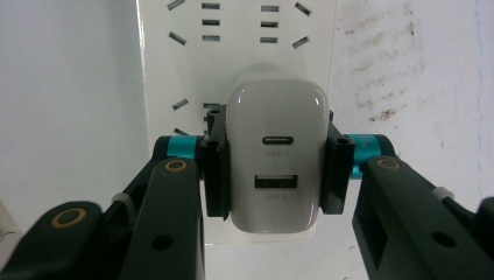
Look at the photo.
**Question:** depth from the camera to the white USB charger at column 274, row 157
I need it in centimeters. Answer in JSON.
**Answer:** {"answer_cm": 8.3}

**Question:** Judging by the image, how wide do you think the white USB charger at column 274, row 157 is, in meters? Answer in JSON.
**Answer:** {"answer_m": 0.031}

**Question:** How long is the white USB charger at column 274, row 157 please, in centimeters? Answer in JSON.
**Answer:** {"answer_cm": 5.5}

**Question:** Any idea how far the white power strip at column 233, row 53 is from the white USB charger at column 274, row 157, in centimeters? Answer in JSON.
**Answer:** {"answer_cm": 5.4}

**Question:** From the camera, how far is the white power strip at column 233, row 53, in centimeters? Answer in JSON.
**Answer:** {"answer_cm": 11.1}

